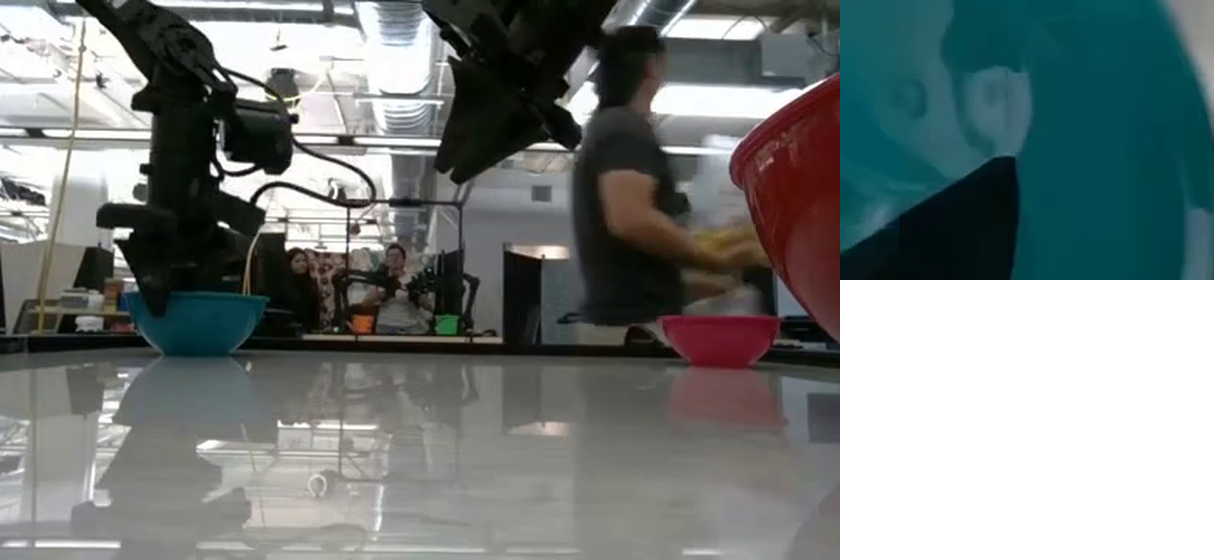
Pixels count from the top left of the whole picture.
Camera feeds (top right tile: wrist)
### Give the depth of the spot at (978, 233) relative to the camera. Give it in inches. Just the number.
3.3

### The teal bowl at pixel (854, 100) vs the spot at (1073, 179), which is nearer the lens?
spot at (1073, 179)

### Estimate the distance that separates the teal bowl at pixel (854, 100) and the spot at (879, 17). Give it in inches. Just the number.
1.0

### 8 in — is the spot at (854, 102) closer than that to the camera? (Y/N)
Y

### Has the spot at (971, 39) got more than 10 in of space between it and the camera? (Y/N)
N

